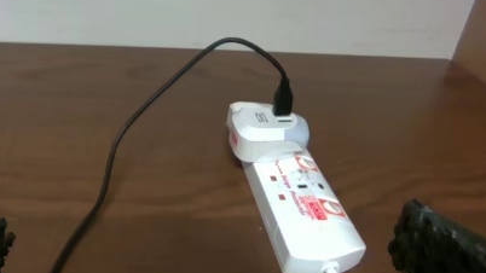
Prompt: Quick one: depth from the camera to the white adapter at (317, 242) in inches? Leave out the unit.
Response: 11.1

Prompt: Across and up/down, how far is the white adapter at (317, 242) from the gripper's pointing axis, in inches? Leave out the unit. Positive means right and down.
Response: 3.6, 5.5

